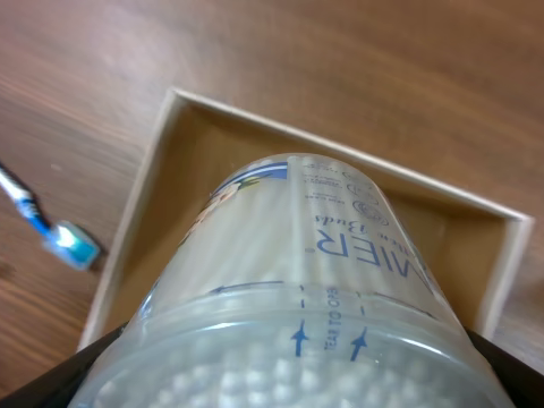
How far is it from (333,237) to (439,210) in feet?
0.73

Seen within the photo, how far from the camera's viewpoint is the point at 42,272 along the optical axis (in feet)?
1.00

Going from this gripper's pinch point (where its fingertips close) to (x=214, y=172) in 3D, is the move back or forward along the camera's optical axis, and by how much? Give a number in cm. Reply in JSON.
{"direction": "forward", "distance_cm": 19.4}

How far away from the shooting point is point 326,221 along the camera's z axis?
7.8 centimetres

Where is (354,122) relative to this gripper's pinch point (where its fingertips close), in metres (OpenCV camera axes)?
(0.056, -0.096, 0.182)

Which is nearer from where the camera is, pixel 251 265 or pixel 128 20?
pixel 251 265

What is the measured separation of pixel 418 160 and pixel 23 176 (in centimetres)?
31.1

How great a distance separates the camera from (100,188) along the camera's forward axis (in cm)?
29.9

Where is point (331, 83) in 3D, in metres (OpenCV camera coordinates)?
(0.046, -0.093, 0.279)

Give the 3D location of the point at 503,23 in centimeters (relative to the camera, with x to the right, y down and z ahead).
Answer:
(17.7, -13.8, 26.4)

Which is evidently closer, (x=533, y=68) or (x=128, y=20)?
(x=533, y=68)

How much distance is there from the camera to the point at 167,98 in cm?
29.4

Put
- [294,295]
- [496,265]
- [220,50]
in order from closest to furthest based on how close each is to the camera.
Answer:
[294,295] → [496,265] → [220,50]

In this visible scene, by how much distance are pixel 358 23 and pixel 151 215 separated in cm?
21.9

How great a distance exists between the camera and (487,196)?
0.870ft

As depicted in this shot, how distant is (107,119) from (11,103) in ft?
0.26

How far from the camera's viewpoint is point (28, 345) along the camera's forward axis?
305 millimetres

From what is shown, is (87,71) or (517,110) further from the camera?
(87,71)

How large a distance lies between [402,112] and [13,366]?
365 mm

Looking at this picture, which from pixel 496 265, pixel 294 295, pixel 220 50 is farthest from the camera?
pixel 220 50

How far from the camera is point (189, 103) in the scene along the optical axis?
0.950 feet

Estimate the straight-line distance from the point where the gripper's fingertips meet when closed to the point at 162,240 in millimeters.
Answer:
219

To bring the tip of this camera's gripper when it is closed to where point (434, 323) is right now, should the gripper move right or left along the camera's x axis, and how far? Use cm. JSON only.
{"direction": "right", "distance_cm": 2.0}

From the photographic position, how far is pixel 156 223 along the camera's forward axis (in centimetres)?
29.4

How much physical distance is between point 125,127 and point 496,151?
0.943ft

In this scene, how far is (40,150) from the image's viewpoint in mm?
305

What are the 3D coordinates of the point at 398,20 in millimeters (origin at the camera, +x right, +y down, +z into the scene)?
(97, -141, 274)
